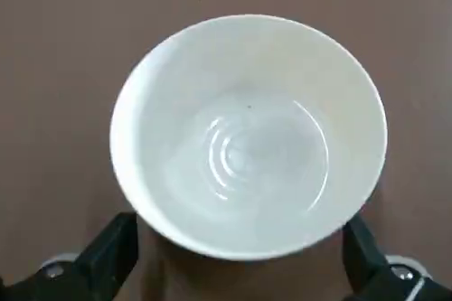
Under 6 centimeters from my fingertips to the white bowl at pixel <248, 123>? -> yes
